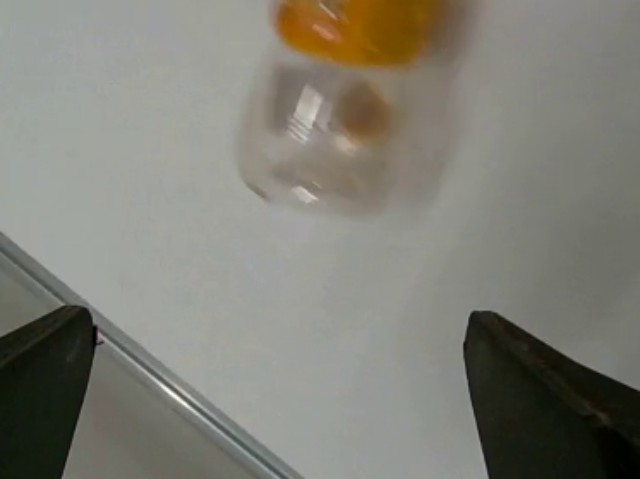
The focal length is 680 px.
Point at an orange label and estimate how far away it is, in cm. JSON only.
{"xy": [340, 12], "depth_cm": 21.6}
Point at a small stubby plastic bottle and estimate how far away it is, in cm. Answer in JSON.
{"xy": [330, 105], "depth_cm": 29.1}
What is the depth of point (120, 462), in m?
0.444
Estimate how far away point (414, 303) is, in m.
0.308
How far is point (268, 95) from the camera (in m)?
0.304
